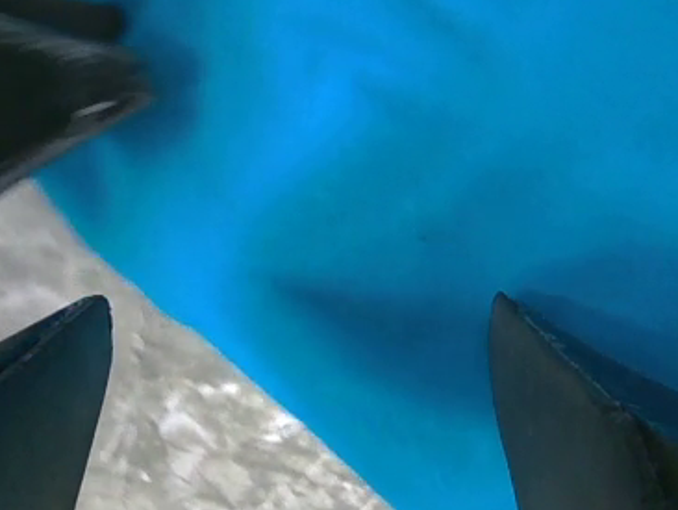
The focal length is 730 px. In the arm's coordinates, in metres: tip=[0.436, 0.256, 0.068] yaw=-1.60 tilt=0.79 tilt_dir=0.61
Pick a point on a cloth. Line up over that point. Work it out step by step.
Cloth: at (552, 43)
Where the gripper would land: (382, 264)
Gap right in the picture ≈ 0.037 m
Gap up in the picture ≈ 0.054 m
Picture right, in the arm's axes = (cos(yaw), sin(yaw)) = (cos(-1.60), sin(-1.60)) = (-0.029, -1.000)
Picture up, in the arm's axes = (-sin(yaw), cos(yaw)) = (1.000, -0.029)
Move = gap right × picture right + gap up × picture up = 0.037 × (-0.029, -1.000) + 0.054 × (1.000, -0.029) = (0.053, -0.039) m
New position = tip + move = (0.436, 0.256) + (0.053, -0.039) = (0.489, 0.217) m
Distance to move = √(0.053² + (-0.039)²) = 0.066 m
Lined up to begin with (within 0.02 m)? 0.066 ≥ 0.02, so no
